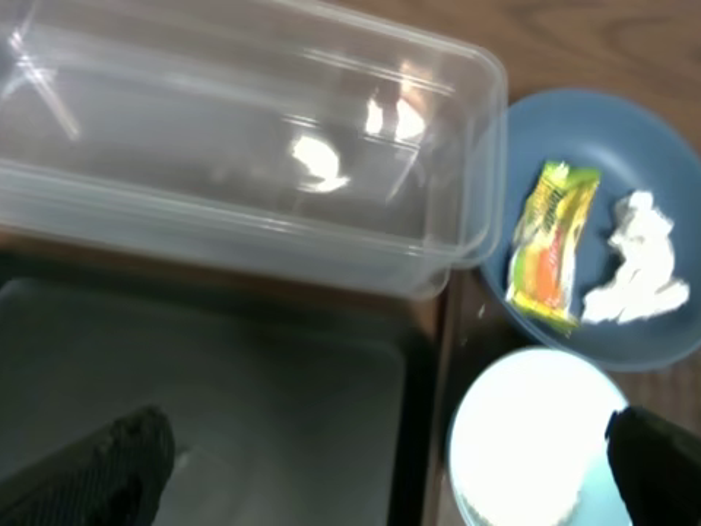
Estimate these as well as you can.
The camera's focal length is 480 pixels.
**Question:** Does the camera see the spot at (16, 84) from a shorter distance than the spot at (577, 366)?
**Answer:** no

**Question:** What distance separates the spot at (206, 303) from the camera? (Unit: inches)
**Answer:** 11.8

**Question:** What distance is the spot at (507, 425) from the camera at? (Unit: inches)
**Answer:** 11.8

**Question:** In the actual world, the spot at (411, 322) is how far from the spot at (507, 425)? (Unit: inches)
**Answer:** 3.6

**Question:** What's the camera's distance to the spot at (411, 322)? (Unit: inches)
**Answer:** 12.5

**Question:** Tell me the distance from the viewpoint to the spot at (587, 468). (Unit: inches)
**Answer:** 11.3

